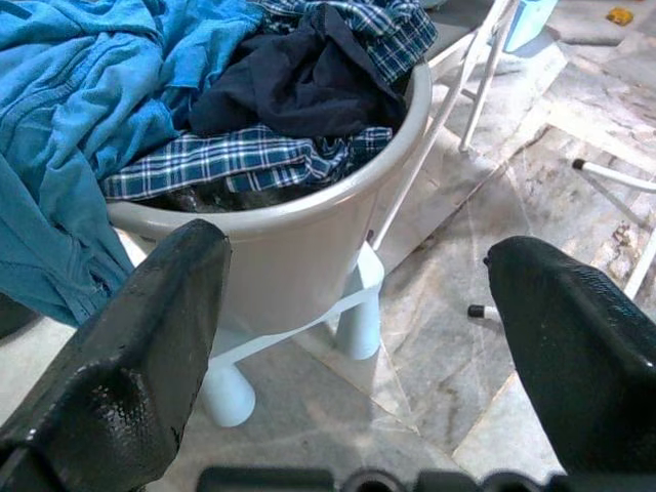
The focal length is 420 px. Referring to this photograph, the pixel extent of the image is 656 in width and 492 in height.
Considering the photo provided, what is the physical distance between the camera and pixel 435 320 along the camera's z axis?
869mm

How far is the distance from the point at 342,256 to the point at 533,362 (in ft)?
1.067

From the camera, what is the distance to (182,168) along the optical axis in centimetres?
27.0

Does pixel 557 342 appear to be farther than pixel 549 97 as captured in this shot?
No

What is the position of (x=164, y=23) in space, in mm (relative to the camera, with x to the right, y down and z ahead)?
(-121, -161, 307)

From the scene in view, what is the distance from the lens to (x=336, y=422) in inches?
29.80

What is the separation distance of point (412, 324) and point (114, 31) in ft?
2.398

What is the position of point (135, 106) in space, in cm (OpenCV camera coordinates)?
(-12.6, -8.8, 27.2)

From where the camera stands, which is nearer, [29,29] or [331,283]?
[29,29]

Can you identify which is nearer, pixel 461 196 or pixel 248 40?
pixel 248 40

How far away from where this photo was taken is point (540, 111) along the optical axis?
124.4cm

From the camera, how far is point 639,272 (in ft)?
2.634

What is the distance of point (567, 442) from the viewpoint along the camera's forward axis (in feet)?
0.244

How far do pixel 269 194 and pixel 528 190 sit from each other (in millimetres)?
974

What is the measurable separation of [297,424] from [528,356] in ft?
2.430

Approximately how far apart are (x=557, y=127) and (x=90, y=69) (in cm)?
126.6

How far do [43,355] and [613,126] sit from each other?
1.546m

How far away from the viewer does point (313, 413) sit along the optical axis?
764 mm

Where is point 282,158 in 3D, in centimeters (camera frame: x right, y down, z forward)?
(-3.0, -5.4, 27.5)

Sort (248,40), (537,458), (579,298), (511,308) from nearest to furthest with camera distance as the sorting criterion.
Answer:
(579,298), (511,308), (248,40), (537,458)

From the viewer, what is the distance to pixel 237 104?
284 millimetres

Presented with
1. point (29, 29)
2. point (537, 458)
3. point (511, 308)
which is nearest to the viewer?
point (511, 308)

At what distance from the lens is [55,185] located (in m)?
0.243
